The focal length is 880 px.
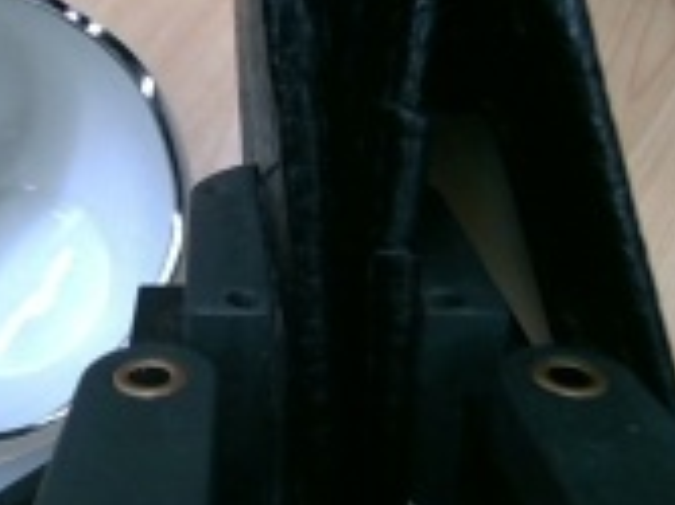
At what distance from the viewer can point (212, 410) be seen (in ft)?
0.224

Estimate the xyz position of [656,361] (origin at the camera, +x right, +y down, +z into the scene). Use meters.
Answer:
(0.032, 0.011, 0.094)

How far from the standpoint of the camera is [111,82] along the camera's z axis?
0.246 meters

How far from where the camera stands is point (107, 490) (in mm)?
60

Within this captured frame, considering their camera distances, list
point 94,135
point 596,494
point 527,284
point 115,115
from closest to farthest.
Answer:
point 596,494 < point 527,284 < point 115,115 < point 94,135

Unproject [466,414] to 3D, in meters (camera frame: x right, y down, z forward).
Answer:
(0.011, 0.014, 0.082)

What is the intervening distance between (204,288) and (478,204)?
0.163 ft

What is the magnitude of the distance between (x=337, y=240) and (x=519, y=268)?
3.5 centimetres

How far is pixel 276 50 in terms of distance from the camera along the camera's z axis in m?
0.085

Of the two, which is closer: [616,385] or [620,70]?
[616,385]

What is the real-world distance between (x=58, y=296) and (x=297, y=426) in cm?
22.6

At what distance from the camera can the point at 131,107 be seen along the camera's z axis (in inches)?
9.63

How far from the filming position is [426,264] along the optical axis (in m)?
0.087

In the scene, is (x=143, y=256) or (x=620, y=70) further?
(x=620, y=70)

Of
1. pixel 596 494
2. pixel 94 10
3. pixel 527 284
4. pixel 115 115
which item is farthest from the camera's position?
pixel 94 10

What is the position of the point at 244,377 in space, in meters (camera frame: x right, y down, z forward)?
(-0.009, 0.011, 0.080)

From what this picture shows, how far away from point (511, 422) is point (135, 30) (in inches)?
12.05

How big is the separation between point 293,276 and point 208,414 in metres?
0.020

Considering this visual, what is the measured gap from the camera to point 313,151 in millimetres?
85

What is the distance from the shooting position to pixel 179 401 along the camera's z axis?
0.069m

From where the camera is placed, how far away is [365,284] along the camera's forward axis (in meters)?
0.086

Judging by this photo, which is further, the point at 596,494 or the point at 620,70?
the point at 620,70
